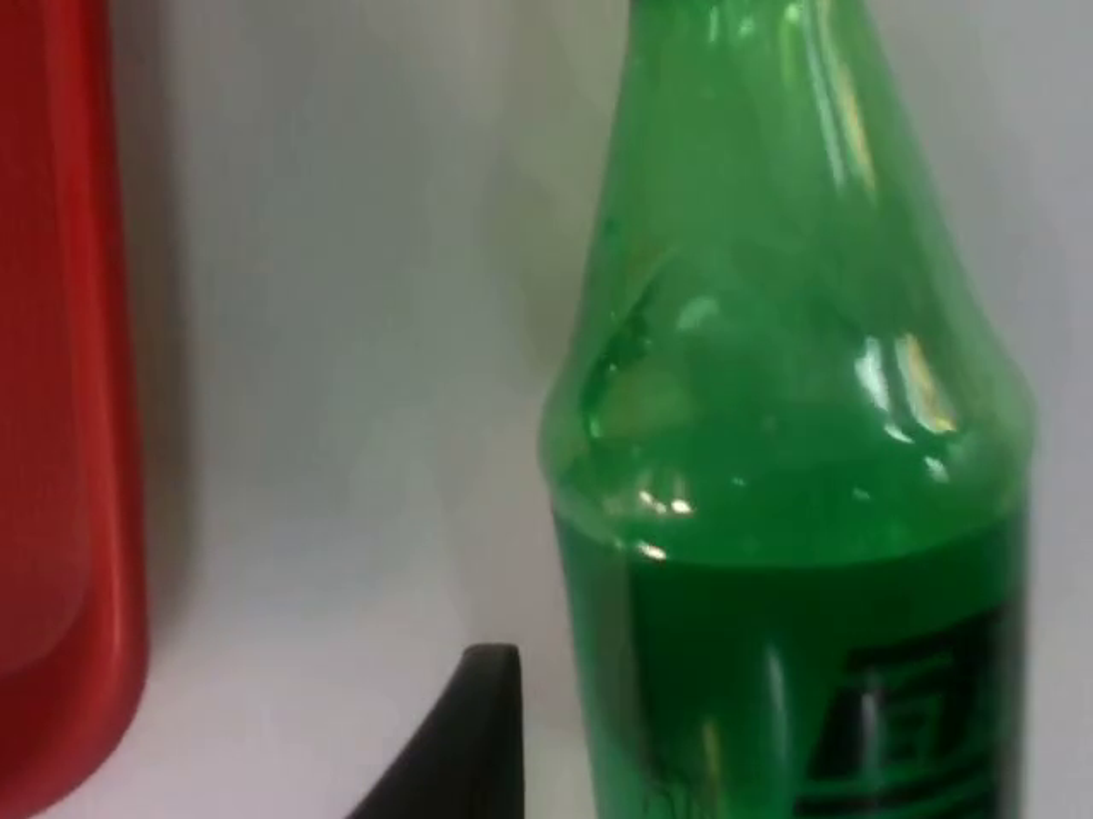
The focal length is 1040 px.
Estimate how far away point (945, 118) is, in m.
0.160
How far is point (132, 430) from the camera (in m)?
0.146
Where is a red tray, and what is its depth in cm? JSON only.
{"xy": [74, 623], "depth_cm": 15.2}
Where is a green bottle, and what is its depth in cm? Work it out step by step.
Position in the image: (788, 425)
Endpoints: (547, 409), (1030, 409)
Apparent size = 1030 - 547 = 483 px
Actual size ≈ 8.0 cm
Depth = focal length × actual size / apparent size = 1040 × 8.0 / 483 = 17.2 cm
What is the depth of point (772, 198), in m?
0.158
